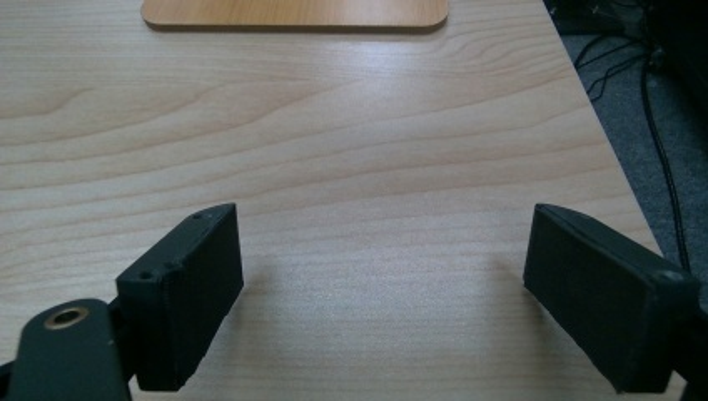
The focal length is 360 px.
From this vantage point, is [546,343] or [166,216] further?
[166,216]

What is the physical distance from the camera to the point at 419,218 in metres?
0.115

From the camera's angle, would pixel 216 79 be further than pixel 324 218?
Yes

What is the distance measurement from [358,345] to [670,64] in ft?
4.643

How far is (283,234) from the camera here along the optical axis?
0.112 m

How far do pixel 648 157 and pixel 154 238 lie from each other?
3.858 ft

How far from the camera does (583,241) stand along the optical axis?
70 mm

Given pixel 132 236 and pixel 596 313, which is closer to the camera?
pixel 596 313

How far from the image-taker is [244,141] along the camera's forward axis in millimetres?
131

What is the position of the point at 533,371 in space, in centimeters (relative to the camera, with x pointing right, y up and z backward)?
(4.6, -4.4, -9.2)

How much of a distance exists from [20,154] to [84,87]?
0.035m

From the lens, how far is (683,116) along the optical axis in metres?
1.004

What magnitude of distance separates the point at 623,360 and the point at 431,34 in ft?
0.460

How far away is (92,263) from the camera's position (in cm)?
10.9

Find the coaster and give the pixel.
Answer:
[293, 12]

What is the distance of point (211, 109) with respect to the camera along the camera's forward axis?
0.139 m

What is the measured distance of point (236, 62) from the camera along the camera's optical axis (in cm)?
15.2

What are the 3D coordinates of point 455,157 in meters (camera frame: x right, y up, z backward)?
(0.035, 0.015, -0.126)
